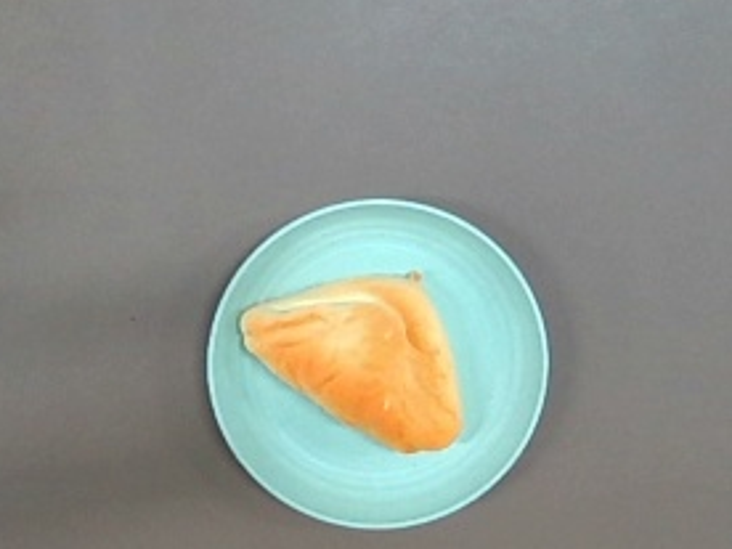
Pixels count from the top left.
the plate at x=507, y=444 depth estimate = 613 millimeters
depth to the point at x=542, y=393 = 605 millimeters
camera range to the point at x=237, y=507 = 635 millimeters
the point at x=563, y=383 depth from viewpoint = 626 millimeters
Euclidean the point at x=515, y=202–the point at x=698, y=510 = 227 millimeters
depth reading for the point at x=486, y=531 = 640 millimeters
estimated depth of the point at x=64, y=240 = 608 millimeters
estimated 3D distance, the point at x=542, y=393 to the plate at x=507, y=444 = 38 millimeters
